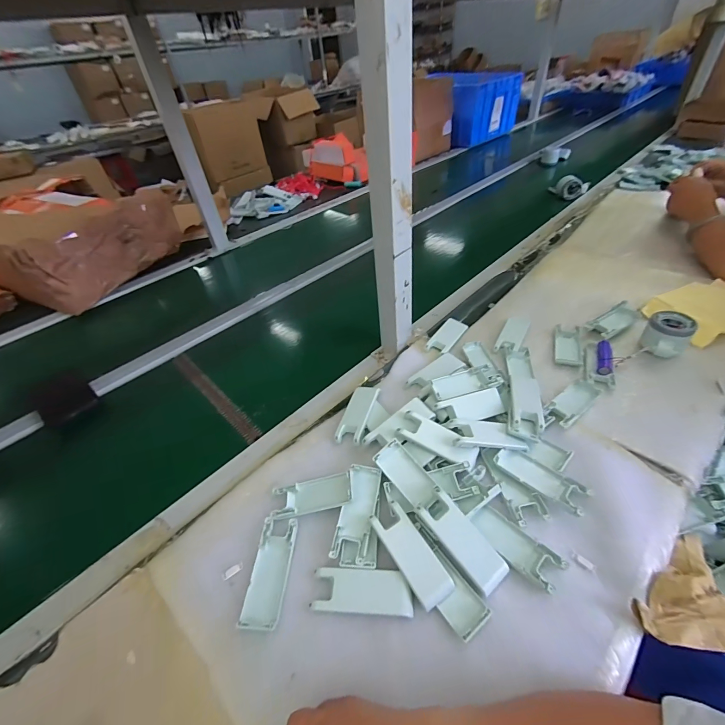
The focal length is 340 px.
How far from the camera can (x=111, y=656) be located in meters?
0.335

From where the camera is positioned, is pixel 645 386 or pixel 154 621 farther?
pixel 645 386

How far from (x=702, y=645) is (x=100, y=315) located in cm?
111.3

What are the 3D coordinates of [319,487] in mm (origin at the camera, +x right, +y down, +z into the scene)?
(-54, 155, 429)

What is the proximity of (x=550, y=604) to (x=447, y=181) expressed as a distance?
1.801 m

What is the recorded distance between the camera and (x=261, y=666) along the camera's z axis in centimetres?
31.6

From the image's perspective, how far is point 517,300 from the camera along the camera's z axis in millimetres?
673

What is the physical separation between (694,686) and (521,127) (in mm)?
2476

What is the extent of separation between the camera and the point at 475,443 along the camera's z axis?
1.411 ft

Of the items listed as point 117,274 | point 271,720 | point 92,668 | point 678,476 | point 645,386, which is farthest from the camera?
point 117,274

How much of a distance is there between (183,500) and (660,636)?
1.711 ft

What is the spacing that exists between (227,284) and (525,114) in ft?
6.778

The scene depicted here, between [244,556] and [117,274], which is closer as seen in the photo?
[244,556]

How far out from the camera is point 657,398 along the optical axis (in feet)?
1.563

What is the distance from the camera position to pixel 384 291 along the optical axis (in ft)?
1.759

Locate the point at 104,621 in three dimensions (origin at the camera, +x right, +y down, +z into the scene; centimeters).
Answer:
(-26.4, 26.6, 35.4)

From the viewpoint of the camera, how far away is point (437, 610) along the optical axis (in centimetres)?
33.6

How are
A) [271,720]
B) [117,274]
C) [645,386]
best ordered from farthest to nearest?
[117,274] > [645,386] > [271,720]

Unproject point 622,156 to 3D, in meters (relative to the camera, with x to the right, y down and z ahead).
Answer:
(1.597, -1.270, 2.122)

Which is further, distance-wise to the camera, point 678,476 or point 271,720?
point 678,476

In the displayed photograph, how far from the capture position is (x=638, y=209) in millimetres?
886

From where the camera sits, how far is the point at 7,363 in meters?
1.045

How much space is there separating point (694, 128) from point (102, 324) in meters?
2.288
